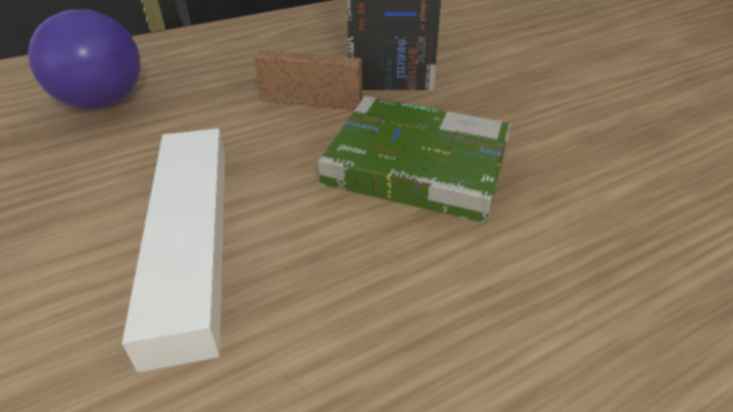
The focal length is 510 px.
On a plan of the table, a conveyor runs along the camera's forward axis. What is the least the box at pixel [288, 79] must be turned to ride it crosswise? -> 10°
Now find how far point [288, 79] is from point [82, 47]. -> 0.109m
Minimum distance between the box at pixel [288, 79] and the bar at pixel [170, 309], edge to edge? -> 0.057m
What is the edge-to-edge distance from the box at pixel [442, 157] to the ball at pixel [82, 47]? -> 0.131m
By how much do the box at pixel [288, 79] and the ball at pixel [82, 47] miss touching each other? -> 0.068m
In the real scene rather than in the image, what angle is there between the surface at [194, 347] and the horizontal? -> 90°
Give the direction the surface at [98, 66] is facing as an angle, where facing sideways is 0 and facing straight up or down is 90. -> 14°
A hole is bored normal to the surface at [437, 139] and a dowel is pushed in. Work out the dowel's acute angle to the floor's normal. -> 0°
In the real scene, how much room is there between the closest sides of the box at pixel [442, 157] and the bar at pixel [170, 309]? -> 0.047m
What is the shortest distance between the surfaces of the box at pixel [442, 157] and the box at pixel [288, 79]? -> 0.010m
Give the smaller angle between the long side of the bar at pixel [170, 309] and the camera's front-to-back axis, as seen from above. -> 11°
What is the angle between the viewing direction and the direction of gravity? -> 47°
